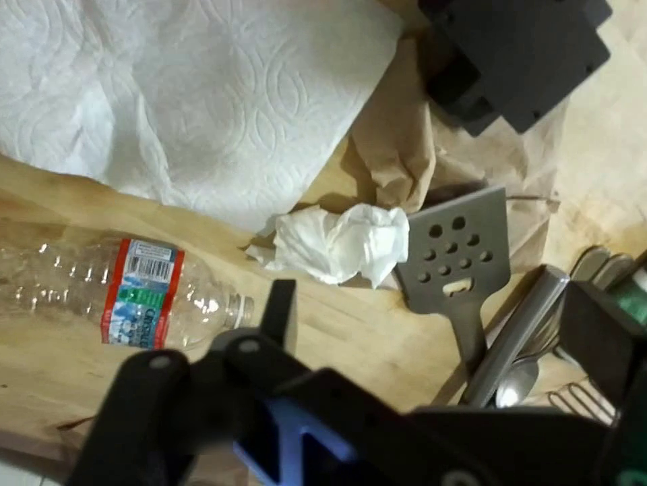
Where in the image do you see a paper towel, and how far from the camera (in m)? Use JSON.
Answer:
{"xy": [168, 101], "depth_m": 0.285}

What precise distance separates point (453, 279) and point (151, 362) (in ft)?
1.057

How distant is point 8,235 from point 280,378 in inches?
11.39

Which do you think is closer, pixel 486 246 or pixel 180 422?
pixel 180 422

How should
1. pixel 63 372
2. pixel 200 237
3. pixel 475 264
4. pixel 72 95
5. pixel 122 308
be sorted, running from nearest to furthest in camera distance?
pixel 72 95, pixel 122 308, pixel 200 237, pixel 475 264, pixel 63 372

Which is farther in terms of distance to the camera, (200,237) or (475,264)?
(475,264)

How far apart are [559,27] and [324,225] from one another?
17.1 centimetres

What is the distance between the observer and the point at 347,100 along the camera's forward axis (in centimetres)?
29.5

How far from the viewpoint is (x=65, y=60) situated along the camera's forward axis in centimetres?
26.6

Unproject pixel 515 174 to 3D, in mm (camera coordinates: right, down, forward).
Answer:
(133, -47, 339)

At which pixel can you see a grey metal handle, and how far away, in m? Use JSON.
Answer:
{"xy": [519, 331], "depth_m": 0.424}

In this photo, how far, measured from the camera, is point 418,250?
361mm

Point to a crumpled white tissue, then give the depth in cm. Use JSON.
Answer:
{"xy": [340, 244], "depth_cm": 32.8}

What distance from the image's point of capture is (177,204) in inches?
12.72

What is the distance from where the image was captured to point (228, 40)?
270 mm

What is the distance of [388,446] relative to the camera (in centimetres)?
7.5

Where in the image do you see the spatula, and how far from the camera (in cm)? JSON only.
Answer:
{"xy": [451, 252], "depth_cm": 37.1}

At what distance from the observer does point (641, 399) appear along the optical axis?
8.8 centimetres

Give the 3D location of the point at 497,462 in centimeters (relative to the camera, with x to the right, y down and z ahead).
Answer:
(2.9, 3.7, 8.2)

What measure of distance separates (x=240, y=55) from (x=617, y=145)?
26.3 cm

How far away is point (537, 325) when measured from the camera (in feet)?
1.384
